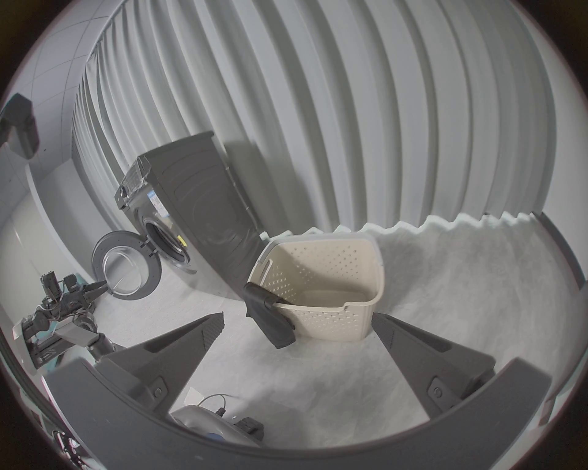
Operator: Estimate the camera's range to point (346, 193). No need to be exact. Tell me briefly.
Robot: The depth of point (346, 193) is 0.85 m.
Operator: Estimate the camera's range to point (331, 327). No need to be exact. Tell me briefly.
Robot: The depth of point (331, 327) is 0.46 m.
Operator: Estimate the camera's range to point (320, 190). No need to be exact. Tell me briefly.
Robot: The depth of point (320, 190) is 0.87 m.
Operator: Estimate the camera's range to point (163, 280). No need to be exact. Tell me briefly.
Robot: The depth of point (163, 280) is 1.27 m.
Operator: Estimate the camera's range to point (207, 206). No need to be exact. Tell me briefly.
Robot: The depth of point (207, 206) is 0.64 m.
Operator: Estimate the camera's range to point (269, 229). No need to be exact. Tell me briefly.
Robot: The depth of point (269, 229) is 1.13 m.
